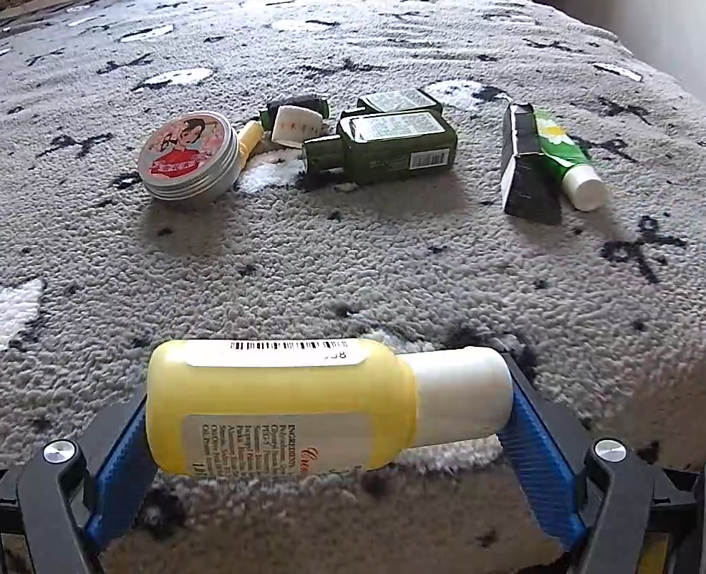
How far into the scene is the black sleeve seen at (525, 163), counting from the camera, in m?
Around 0.25 m.
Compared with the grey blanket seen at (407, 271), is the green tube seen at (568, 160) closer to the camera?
Nope.
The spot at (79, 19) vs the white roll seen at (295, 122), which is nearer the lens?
The white roll seen at (295, 122).
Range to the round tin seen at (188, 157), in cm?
Around 24 cm.
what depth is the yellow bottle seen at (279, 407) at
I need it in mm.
Around 84 mm.
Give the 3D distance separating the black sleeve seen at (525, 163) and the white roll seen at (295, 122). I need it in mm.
Around 154 mm.
